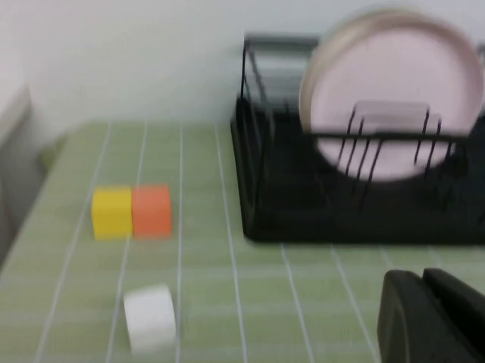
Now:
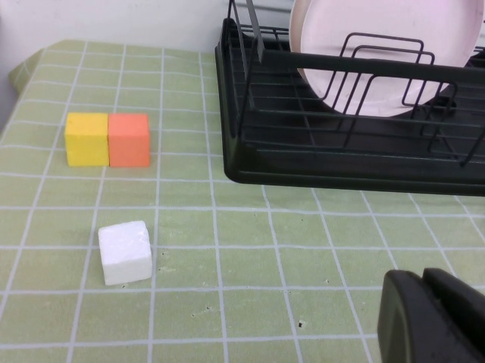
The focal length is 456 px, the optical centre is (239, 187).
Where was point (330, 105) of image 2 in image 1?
[343, 171]
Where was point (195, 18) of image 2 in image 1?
[210, 97]
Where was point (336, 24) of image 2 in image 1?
[341, 94]
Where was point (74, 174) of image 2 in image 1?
[100, 245]
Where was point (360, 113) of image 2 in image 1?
[373, 177]
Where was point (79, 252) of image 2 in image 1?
[106, 319]
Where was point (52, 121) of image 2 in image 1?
[79, 197]
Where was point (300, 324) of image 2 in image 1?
out of view
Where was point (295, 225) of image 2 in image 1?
[316, 285]
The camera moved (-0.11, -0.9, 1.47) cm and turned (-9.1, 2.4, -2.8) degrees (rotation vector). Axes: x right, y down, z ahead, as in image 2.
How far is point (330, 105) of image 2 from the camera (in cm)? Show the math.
Match in image 1: (343, 171)
Lens distortion: small
Without the rotation = (343, 171) rotated by (9.1, -2.4, 2.8) degrees = (327, 103)
Parallax in x = 327 − 330 = -3 px, too small to triangulate
Depth ≈ 51.0 cm
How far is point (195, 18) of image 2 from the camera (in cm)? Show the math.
Match in image 1: (210, 97)
Lens distortion: small
Without the rotation = (210, 97) rotated by (9.1, -2.4, 2.8) degrees = (195, 16)
Parallax in y = 16 − 18 = -2 px, too small to triangulate
Depth ≈ 62.3 cm
